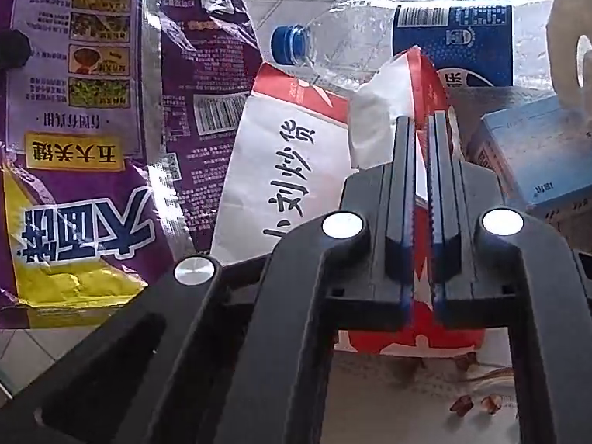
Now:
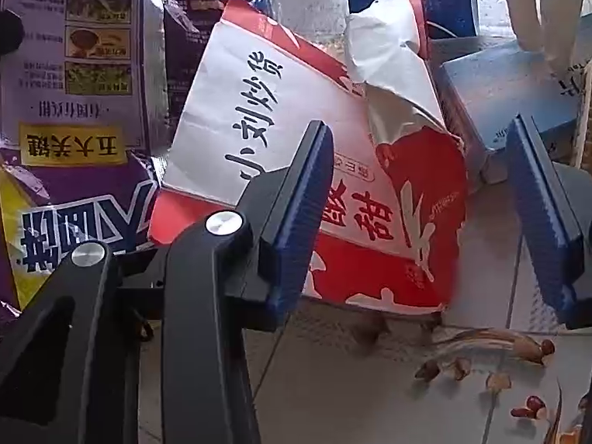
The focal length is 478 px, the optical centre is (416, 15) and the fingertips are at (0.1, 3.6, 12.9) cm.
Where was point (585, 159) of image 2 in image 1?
out of view
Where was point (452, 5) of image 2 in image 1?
[494, 57]
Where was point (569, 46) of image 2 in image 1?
out of view
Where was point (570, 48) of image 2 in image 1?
out of view
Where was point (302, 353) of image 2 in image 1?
[343, 385]
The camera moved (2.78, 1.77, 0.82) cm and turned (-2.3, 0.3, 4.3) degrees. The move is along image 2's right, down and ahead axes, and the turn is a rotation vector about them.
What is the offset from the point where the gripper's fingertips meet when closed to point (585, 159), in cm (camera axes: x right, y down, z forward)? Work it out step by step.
Match in image 1: out of view, so can't triangulate
Estimated depth ≈ 18.5 cm
Right of the camera ≈ 7.1 cm
Down from the camera ≈ 6.0 cm
From the fingertips = (right, down, depth) − fingertips = (7.1, 6.0, 18.5) − (0.1, 3.6, 12.9) = (7.0, 2.4, 5.6) cm
If I closed now, would that point be between the fingertips? no
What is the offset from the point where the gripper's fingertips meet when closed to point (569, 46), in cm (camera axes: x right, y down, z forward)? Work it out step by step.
Match in image 1: out of view, so can't triangulate
Estimated depth ≈ 23.6 cm
Right of the camera ≈ 7.8 cm
Down from the camera ≈ 1.6 cm
From the fingertips = (right, down, depth) − fingertips = (7.8, 1.6, 23.6) − (0.1, 3.6, 12.9) = (7.7, -2.0, 10.7) cm
If I closed now, would that point be between the fingertips? no
